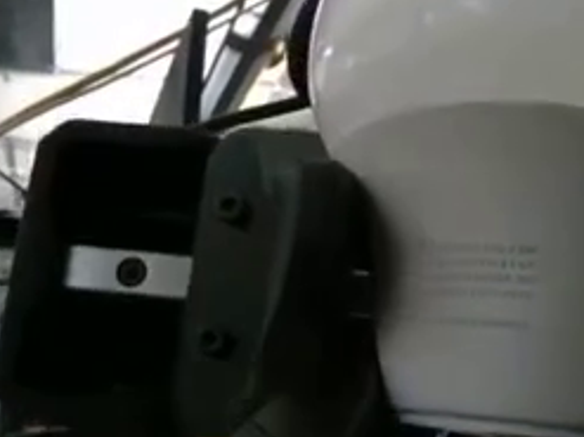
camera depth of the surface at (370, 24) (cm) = 8.7
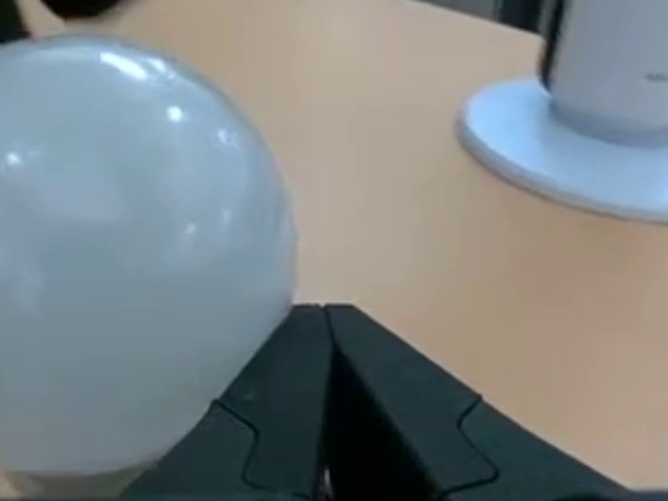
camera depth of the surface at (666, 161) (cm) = 73.3
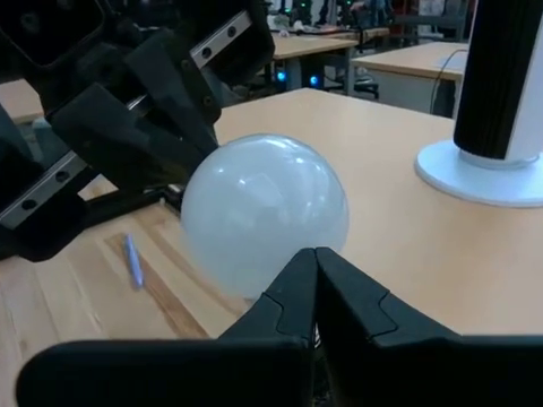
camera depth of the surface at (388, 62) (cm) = 165.1
